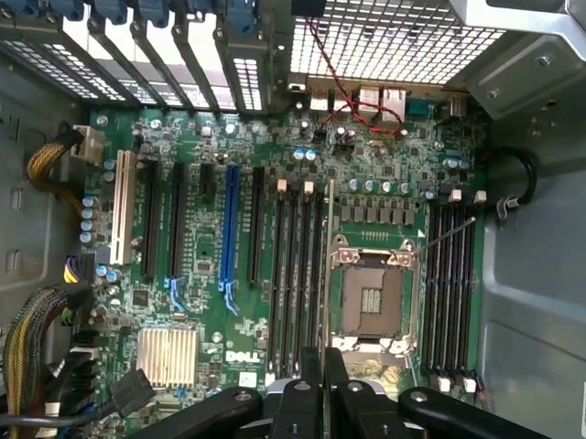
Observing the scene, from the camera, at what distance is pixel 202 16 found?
0.177 metres

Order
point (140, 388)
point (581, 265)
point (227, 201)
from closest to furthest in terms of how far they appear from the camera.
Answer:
point (581, 265) → point (140, 388) → point (227, 201)

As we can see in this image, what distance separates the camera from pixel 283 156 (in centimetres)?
29.0

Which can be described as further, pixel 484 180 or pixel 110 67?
pixel 484 180

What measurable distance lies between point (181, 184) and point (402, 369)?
229 mm

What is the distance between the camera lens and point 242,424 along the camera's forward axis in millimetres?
96

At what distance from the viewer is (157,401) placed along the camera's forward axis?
28.2 cm

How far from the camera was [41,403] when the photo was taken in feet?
0.694

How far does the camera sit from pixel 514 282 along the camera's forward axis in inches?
10.32

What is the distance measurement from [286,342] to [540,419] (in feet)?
0.573

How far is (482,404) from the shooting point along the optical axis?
0.924 ft

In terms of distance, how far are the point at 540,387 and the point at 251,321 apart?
0.660ft

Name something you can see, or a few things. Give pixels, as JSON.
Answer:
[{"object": "ram", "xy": [328, 256]}]

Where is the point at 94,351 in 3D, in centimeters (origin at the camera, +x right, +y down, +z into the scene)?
(-15.2, 9.9, 27.4)

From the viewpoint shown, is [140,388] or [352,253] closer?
[140,388]

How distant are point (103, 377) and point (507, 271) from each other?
324mm

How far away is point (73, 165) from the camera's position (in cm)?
27.4

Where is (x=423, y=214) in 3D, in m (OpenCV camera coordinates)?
(0.107, -0.008, 0.294)
